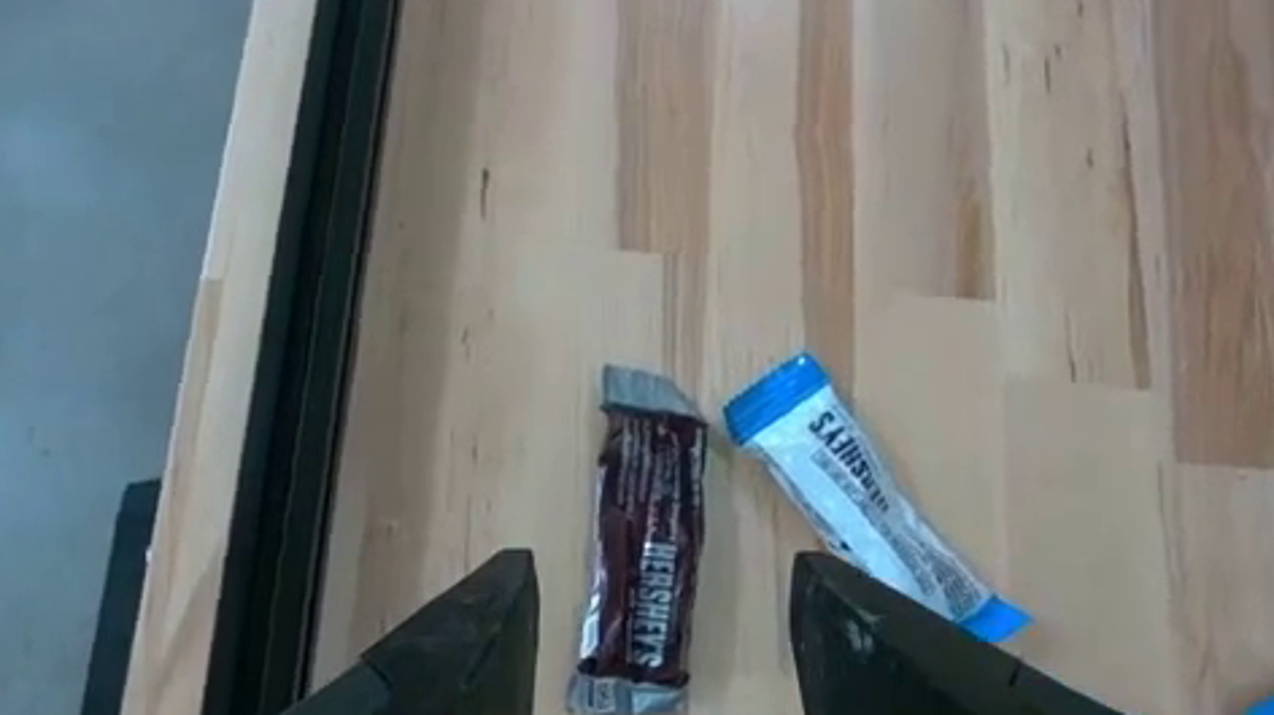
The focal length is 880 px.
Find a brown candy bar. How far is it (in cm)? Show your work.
Position in the image: (641, 573)
Edges: (594, 541), (701, 552)
Span in the image = sqrt((701 - 594)**2 + (552 - 541)**2) = 108 px
Physical span ~ 2.7 cm
Depth = focal length * physical span / span in the image = 880 * 2.7 / 108 = 22.0 cm
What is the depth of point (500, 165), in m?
0.254
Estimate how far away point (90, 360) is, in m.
1.103
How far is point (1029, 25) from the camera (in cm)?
27.9
